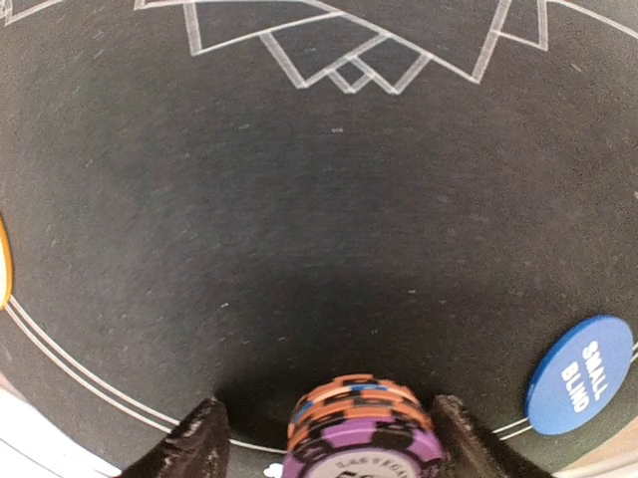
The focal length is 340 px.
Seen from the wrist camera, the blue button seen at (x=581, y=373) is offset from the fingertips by 0.085 m to the right.
